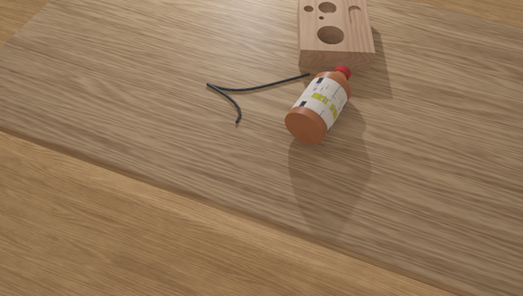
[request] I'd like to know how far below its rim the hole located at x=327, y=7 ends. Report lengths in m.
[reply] 0.013 metres.
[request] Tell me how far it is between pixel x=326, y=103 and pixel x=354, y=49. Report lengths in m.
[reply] 0.165 metres.
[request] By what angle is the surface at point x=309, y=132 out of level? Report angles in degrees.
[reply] 90 degrees.
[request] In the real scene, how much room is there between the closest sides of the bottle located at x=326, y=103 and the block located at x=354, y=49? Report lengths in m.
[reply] 0.037 metres.
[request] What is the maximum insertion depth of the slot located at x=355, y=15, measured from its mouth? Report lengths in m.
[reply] 0.004 metres.
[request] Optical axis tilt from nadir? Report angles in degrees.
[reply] 33 degrees.
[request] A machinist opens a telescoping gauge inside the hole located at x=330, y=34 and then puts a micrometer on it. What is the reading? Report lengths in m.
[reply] 0.052 metres.
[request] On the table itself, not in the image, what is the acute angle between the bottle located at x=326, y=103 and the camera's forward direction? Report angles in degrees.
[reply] 29 degrees.
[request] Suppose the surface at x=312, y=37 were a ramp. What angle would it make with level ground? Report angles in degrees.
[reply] 0 degrees.
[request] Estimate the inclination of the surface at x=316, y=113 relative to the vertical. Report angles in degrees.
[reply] 73 degrees.
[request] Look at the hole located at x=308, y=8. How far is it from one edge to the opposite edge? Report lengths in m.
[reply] 0.020 metres.
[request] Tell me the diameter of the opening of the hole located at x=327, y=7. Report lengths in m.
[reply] 0.037 metres.
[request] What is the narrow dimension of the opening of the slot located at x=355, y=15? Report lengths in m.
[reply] 0.025 metres.
